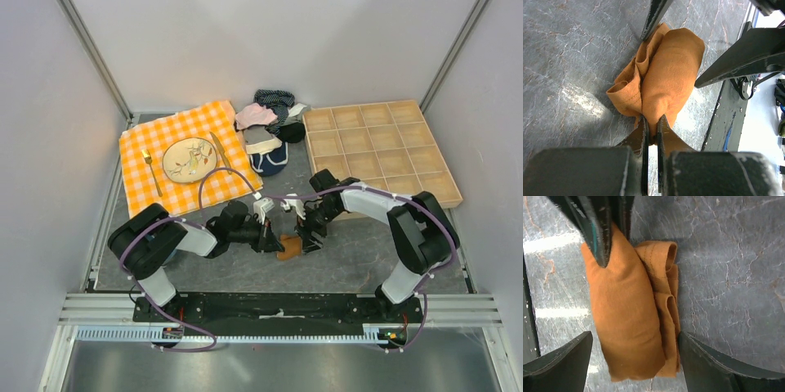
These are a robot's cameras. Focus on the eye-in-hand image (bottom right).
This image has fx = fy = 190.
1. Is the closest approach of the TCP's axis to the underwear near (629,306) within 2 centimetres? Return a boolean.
False
